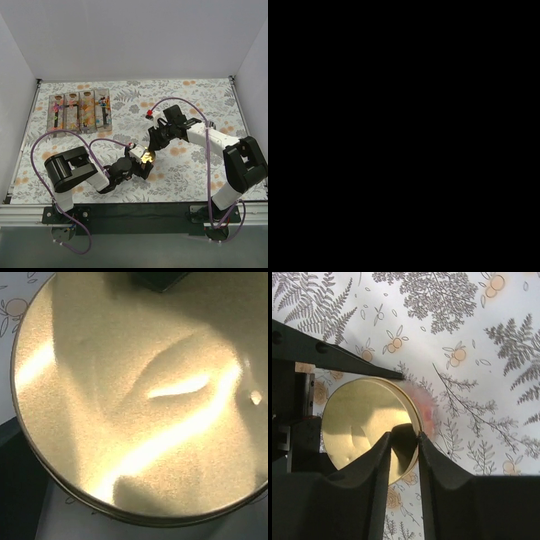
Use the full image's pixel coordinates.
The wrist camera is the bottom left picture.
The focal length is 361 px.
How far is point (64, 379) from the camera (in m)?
0.090
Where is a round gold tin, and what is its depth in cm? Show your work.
Pixel: (164, 379)
Endpoints: (154, 522), (171, 288)
Apparent size = √((171 − 154)² + (522 − 288)²) = 235 px
True size ≈ 6.0 cm
Distance from the camera = focal length × true size / apparent size = 361 × 6.0 / 235 = 9.2 cm
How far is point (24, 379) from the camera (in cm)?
8.9
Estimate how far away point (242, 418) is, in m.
0.090
